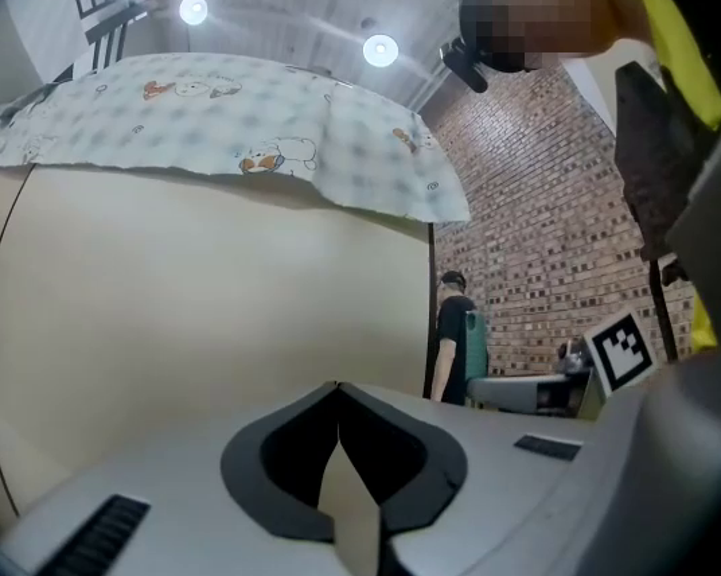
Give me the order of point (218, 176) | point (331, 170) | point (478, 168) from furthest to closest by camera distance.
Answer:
point (478, 168)
point (331, 170)
point (218, 176)

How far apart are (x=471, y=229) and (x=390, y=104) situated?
1.881 m

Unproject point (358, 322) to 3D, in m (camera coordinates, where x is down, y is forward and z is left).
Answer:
(0.048, 0.281, 0.003)

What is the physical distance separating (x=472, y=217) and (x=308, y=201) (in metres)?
2.181

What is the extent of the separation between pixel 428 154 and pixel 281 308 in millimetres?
425

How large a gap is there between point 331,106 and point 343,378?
19.70 inches

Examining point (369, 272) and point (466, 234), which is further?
point (466, 234)

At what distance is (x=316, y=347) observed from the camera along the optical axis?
0.251 metres

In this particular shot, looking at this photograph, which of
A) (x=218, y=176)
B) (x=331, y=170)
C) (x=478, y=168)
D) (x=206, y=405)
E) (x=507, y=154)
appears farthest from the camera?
(x=478, y=168)

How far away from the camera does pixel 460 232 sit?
6.856ft

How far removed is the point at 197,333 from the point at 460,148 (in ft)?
9.859

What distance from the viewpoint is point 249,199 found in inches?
9.55

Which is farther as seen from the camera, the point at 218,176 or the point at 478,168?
the point at 478,168

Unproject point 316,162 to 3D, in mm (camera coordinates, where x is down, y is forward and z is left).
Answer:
(-183, 259, 61)

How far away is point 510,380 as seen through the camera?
0.548ft

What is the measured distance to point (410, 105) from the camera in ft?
9.786

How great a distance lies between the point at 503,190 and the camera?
1619 millimetres

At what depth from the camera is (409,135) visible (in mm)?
399

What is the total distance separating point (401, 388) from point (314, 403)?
249 mm

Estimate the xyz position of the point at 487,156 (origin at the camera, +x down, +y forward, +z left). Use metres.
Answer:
(-1.368, 1.765, -1.382)

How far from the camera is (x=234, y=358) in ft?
0.680

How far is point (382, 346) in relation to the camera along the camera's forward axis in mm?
291

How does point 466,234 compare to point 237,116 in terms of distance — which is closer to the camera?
point 237,116
